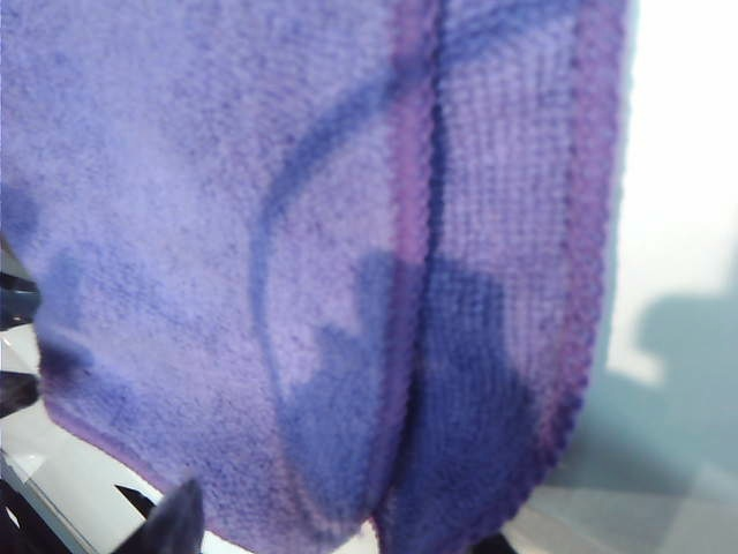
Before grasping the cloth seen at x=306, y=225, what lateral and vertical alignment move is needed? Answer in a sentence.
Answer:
The horizontal and vertical correction to target the cloth seen at x=306, y=225 is 0 cm left and 4 cm up.
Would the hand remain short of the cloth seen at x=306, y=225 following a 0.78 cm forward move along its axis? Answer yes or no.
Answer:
yes
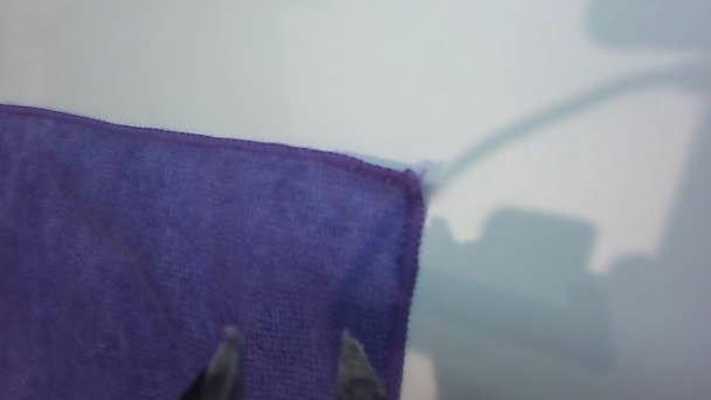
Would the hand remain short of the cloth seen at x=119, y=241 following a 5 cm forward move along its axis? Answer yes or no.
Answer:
yes
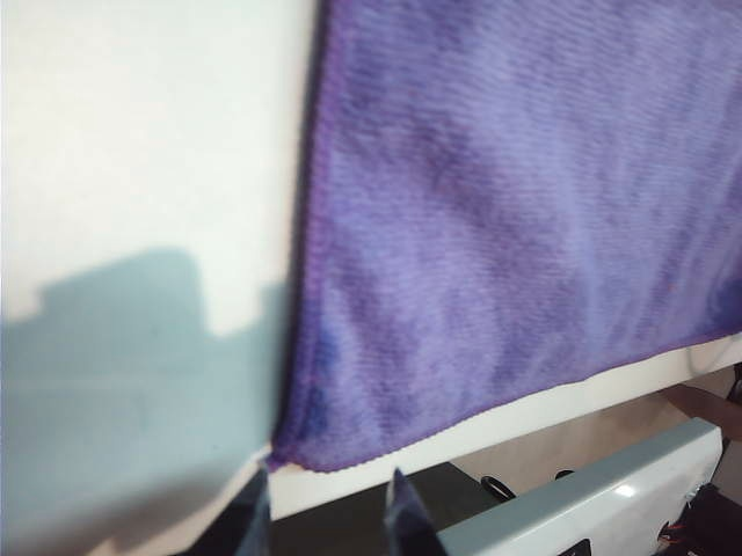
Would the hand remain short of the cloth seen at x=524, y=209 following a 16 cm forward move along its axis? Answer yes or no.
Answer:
no
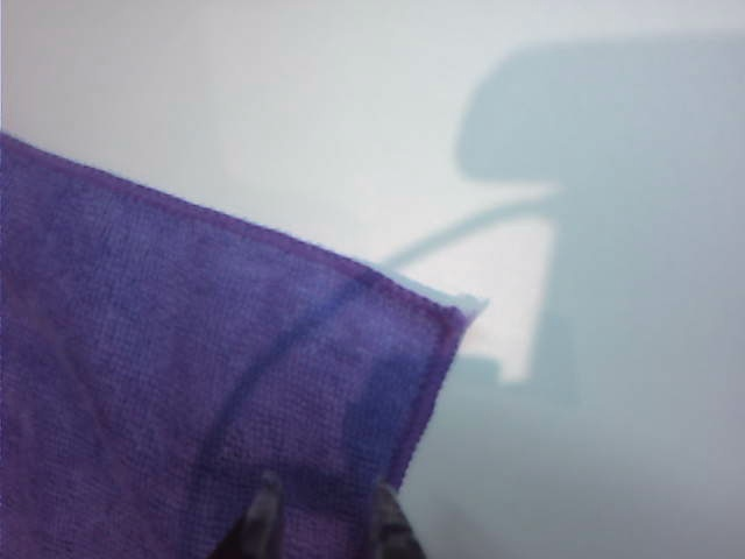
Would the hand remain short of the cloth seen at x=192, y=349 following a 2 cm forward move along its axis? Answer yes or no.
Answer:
yes
